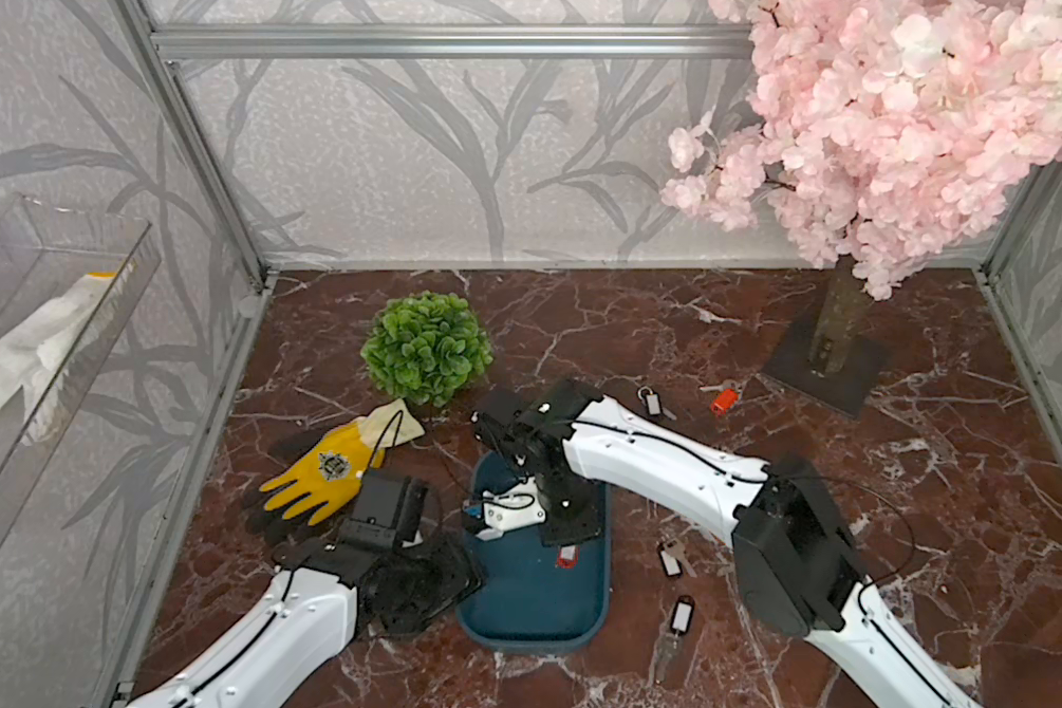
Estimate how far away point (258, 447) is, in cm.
102.7
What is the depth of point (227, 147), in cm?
109.9
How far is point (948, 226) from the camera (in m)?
0.74
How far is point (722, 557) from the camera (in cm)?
92.7
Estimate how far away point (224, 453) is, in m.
1.02
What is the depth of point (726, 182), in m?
0.79
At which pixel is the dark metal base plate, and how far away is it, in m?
(851, 387), 1.084 m
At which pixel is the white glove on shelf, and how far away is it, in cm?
(37, 361), 64.6 cm
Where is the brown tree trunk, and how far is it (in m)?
(828, 350), 1.054 m
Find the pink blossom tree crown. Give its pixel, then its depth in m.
(885, 134), 0.670 m
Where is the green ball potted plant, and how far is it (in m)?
(429, 348), 0.957 m
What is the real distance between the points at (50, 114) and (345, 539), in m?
0.56
